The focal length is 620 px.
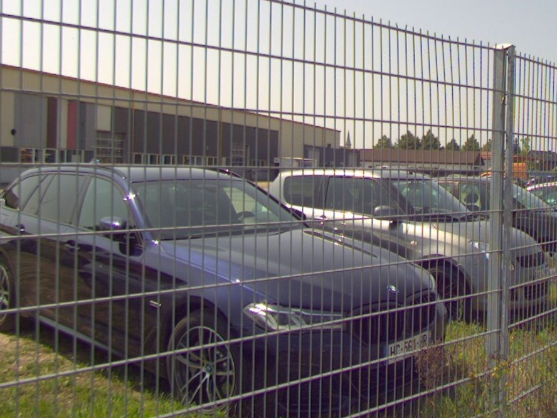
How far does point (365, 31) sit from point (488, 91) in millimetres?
816

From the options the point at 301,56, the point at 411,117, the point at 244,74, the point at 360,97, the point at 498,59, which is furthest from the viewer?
the point at 498,59

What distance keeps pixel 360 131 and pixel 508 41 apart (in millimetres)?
1108

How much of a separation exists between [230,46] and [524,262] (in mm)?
4901

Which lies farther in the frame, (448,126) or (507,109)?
(507,109)

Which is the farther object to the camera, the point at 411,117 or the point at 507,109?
the point at 507,109

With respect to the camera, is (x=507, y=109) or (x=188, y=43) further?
(x=507, y=109)

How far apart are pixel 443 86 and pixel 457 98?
12 cm

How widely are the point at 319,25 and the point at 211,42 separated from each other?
498 mm

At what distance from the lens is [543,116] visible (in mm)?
3213

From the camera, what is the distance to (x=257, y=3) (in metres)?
2.33

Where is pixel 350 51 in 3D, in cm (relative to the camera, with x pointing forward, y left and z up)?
(249, -30, 62)

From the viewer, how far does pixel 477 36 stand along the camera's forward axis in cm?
292

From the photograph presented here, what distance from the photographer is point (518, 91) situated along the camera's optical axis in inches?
122

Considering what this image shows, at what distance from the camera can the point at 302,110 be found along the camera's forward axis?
237 centimetres

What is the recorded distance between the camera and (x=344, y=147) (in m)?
2.44

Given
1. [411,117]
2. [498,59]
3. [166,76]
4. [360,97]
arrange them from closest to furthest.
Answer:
1. [166,76]
2. [360,97]
3. [411,117]
4. [498,59]

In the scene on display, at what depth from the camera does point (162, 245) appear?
436 cm

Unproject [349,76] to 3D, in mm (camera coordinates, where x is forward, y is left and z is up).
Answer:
(2504, -293, 524)

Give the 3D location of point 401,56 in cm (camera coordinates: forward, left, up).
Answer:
(269, -55, 65)

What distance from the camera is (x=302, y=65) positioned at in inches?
96.9

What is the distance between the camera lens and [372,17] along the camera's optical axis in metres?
2.56

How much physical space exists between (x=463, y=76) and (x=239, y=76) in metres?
1.26
